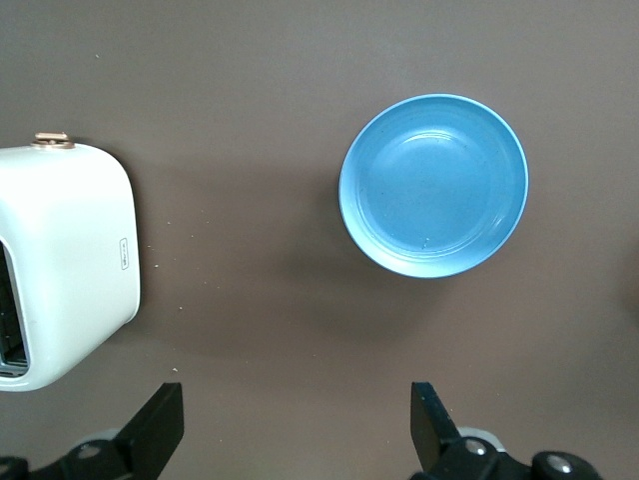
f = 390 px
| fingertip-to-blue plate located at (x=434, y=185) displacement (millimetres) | 135 to the right, then 104 up, then 278 forward |
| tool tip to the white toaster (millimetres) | 306 |
